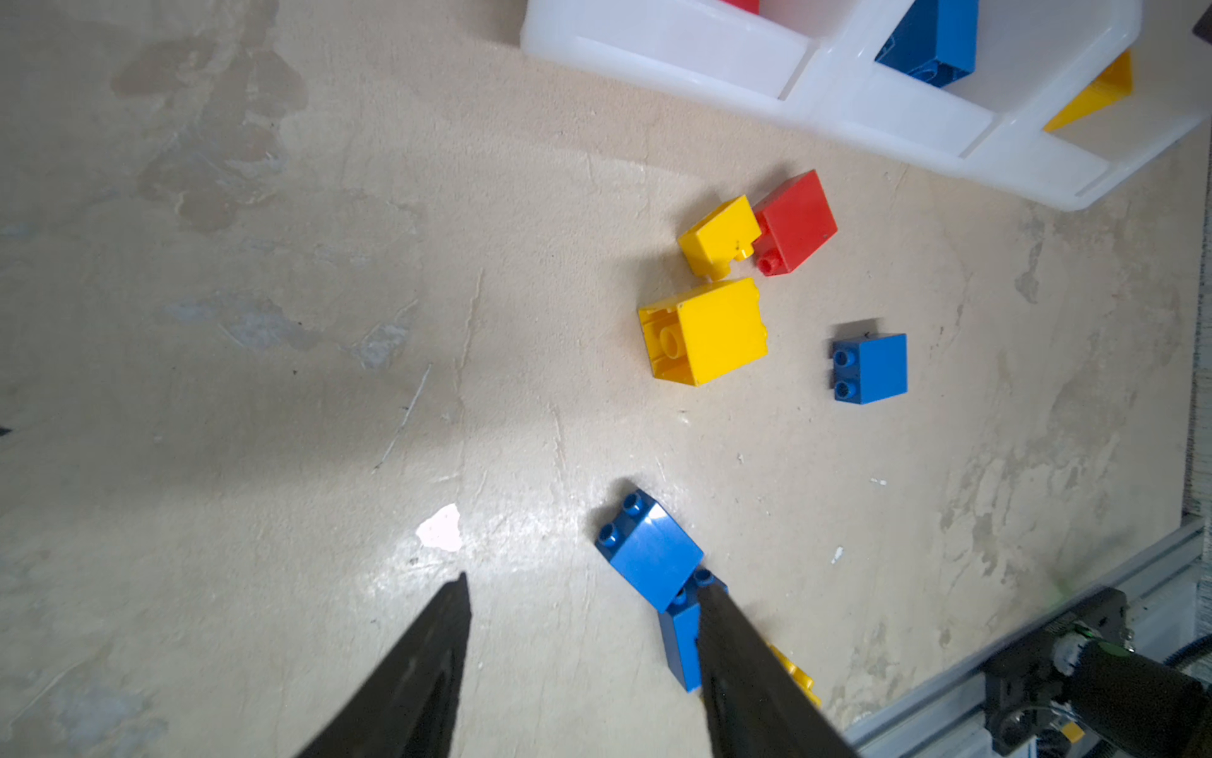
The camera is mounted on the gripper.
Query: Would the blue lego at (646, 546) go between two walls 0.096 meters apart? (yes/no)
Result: yes
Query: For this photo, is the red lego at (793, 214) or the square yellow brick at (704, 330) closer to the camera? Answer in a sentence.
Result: Of the red lego at (793, 214) and the square yellow brick at (704, 330), nearest the camera position is the square yellow brick.
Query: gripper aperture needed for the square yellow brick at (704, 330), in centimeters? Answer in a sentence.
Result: To fit around the square yellow brick at (704, 330), the fingers should spread 3.4 centimeters.
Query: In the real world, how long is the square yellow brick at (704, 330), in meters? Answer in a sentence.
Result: The span of the square yellow brick at (704, 330) along its longest direction is 0.048 meters.
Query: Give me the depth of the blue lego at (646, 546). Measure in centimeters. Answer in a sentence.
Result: The estimated depth of the blue lego at (646, 546) from the camera is 18.3 centimeters.
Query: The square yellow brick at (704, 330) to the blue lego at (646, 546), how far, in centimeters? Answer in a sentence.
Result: The direct distance between the square yellow brick at (704, 330) and the blue lego at (646, 546) works out to 8.9 centimeters.
